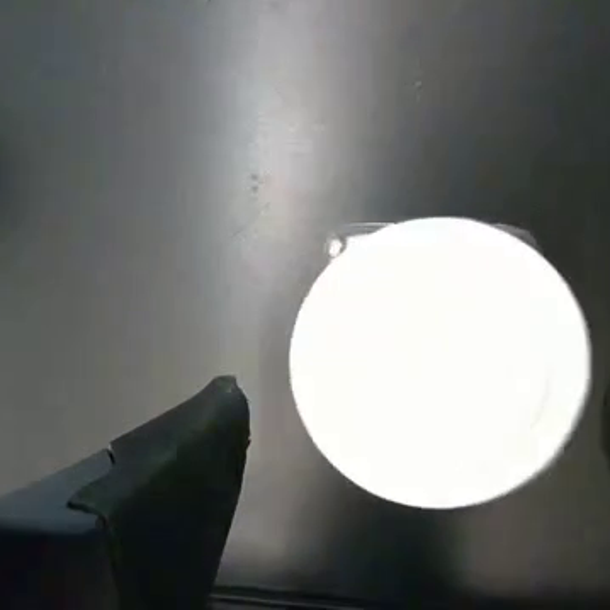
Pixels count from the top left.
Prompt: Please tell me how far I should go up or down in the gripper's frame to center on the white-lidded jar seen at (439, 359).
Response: Go 21 mm up.

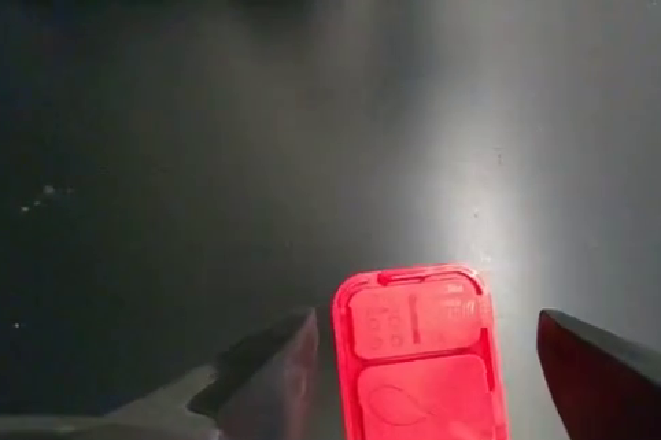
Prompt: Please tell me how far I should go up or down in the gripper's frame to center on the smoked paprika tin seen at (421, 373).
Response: Go 20 mm down.

